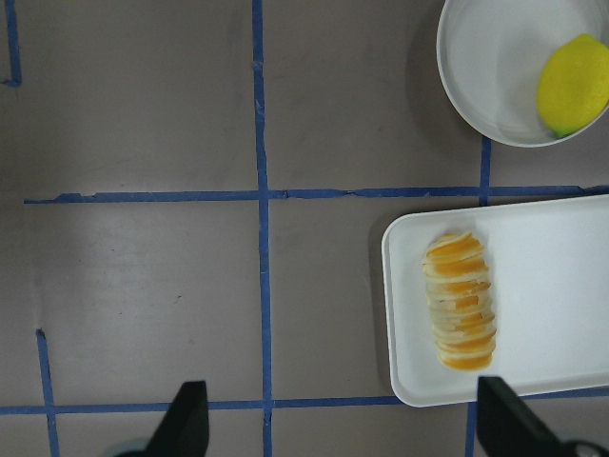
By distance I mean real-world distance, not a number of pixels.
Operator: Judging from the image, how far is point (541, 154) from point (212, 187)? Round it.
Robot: approximately 0.35 m
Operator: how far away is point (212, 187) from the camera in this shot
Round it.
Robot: approximately 0.46 m
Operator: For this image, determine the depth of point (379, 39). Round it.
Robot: approximately 0.45 m
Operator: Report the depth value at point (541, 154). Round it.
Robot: approximately 0.47 m
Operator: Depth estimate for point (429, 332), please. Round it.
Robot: approximately 0.50 m
